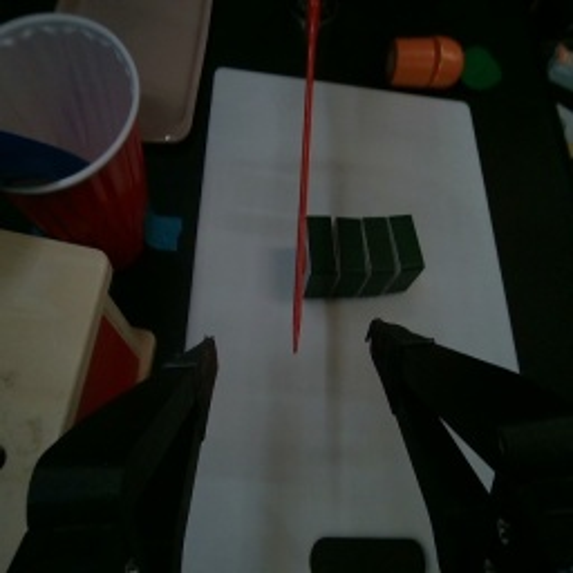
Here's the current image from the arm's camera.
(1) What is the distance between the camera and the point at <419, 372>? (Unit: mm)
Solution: 106 mm
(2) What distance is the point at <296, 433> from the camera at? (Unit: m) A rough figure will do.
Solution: 0.27 m
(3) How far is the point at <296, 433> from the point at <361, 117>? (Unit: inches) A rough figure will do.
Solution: 10 in
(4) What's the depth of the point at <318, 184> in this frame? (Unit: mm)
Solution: 339 mm
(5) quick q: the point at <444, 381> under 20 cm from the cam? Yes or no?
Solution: yes
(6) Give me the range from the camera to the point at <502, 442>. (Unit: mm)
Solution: 73 mm
